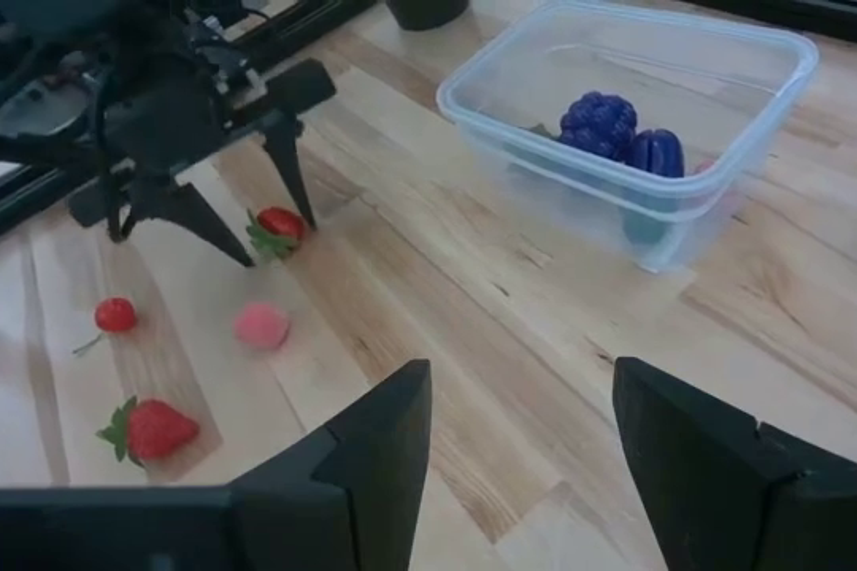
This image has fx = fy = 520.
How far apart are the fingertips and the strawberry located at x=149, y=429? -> 0.272 meters.
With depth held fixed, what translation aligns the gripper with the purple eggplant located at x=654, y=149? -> 0.091 meters to the right, 0.027 meters up.
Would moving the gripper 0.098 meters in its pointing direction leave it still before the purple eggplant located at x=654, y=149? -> Yes.
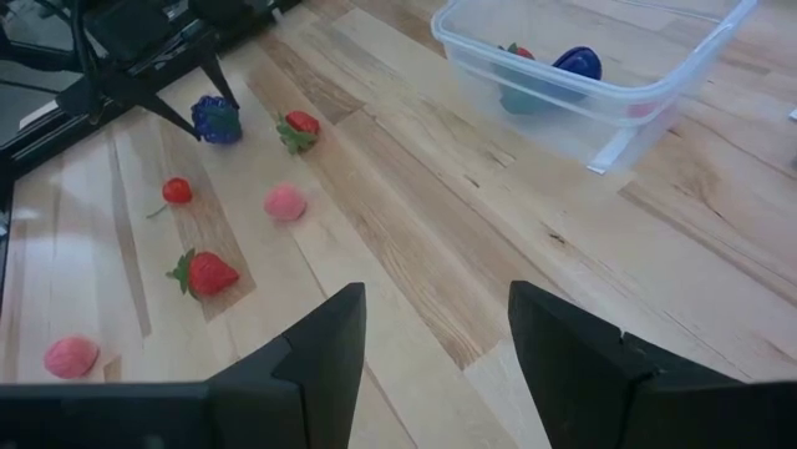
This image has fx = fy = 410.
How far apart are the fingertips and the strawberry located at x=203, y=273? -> 0.255 meters.
